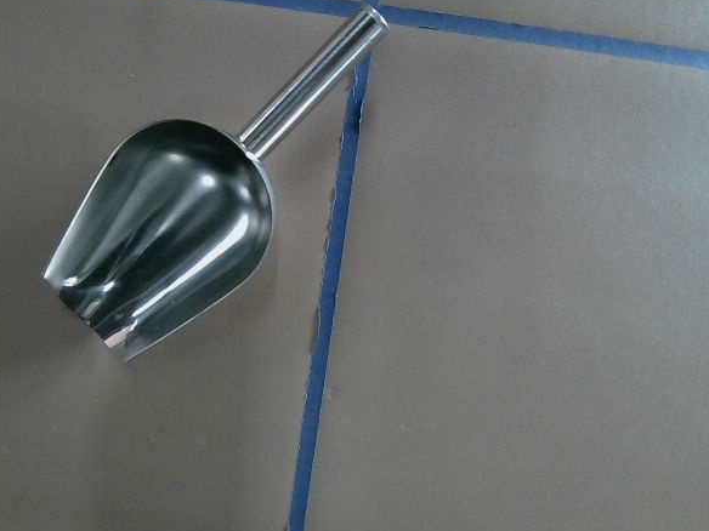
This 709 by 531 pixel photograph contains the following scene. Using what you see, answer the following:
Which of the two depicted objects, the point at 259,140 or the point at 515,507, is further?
the point at 515,507

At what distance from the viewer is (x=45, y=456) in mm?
341

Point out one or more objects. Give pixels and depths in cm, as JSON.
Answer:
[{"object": "metal scoop", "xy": [166, 247], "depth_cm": 31.1}]

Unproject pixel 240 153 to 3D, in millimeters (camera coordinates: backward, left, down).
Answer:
(-286, 58, -58)

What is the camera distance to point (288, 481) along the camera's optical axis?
34.5 cm

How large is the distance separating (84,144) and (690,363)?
389mm

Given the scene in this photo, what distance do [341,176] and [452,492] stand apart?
8.06 inches

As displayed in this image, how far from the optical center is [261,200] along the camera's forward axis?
300 millimetres

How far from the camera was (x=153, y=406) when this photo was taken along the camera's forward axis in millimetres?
340

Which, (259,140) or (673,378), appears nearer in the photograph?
(259,140)

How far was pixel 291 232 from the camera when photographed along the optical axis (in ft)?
1.104

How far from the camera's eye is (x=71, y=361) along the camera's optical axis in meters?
0.338

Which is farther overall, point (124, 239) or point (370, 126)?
point (370, 126)

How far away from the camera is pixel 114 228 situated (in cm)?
30.9

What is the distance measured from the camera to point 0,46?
0.326 meters

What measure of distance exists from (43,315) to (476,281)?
0.263m

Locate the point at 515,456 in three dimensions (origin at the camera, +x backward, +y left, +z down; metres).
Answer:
(-0.347, -0.098, 0.117)

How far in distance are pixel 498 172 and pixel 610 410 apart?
16.0 cm
